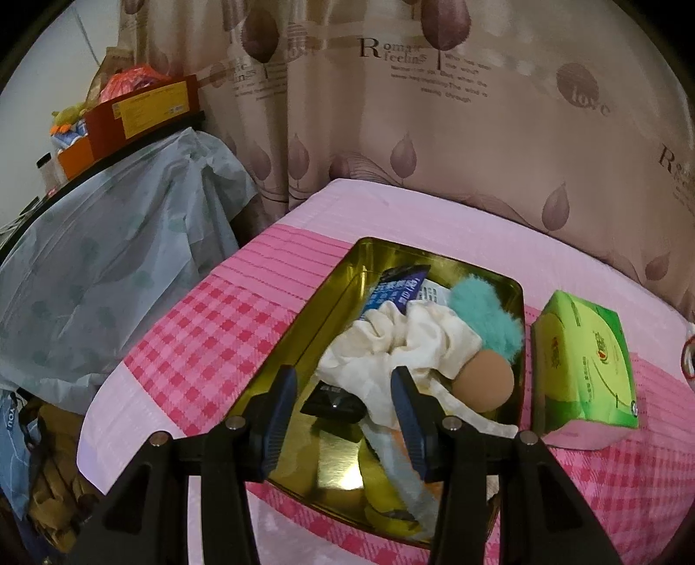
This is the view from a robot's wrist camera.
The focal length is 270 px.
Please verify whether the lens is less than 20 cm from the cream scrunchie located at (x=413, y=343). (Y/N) Y.
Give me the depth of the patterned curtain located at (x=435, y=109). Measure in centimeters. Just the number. 34.0
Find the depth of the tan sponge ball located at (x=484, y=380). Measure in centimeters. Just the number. 15.0
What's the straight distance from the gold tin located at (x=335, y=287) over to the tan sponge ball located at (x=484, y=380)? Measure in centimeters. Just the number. 15.4
